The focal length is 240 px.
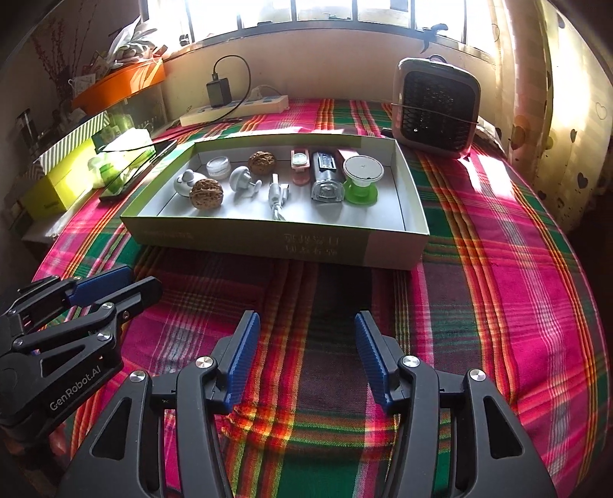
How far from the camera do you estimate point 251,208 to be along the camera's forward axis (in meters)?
0.203

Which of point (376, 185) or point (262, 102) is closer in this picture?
point (376, 185)

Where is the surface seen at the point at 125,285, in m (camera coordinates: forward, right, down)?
(0.138, -0.133, 0.021)

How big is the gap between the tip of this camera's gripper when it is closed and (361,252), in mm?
54

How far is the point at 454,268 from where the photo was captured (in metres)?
0.151

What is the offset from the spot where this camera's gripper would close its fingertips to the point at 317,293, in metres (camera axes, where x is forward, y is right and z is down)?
(0.018, 0.007, -0.014)

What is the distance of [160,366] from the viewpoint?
0.382 ft

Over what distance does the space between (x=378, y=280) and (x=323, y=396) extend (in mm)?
81

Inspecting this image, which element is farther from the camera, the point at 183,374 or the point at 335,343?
the point at 335,343

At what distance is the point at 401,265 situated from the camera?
0.490 feet

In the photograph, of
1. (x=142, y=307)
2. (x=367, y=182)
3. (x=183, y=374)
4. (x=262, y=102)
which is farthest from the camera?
(x=262, y=102)

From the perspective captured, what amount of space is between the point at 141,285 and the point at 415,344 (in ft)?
0.553

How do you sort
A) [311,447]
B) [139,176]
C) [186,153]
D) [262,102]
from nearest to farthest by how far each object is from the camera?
[311,447] → [186,153] → [139,176] → [262,102]

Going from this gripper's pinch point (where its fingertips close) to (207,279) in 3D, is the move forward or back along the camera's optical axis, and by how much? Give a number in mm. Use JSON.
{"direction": "forward", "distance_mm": 29}

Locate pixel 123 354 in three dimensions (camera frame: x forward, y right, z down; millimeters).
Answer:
(119, -128, 69)

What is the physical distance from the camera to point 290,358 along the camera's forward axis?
0.121 m

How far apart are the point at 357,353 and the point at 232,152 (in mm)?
250

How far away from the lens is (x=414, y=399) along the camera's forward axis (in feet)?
0.185

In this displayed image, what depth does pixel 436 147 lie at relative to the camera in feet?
0.825

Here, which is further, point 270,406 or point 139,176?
point 139,176

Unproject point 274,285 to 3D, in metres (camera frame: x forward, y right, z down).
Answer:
(0.153, -0.020, 0.018)

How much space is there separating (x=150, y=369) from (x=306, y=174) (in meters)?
0.210

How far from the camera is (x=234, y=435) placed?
3.63 inches

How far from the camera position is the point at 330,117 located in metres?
0.373

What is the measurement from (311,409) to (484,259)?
171mm

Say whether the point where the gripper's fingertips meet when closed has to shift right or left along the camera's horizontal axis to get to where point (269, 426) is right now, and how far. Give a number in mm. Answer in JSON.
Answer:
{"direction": "left", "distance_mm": 19}

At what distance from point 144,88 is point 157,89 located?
0.275 feet
